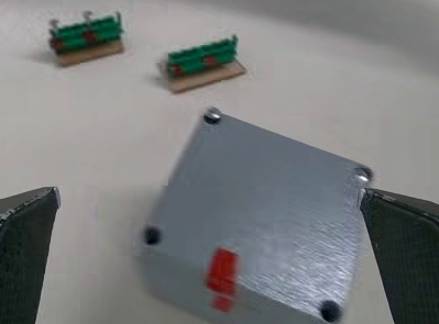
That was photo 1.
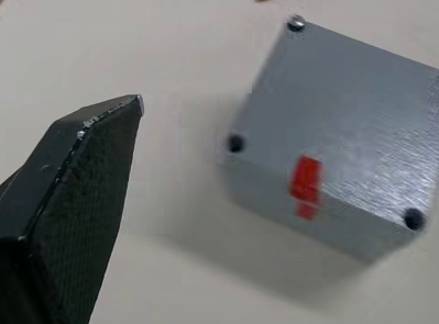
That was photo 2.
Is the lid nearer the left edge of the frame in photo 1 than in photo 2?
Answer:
yes
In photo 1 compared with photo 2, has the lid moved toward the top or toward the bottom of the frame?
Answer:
toward the bottom
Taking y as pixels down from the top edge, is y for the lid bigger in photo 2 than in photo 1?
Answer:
no
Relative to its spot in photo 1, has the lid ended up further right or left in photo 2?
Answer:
right
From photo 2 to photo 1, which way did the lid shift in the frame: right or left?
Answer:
left
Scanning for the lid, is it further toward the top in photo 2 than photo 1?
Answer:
yes
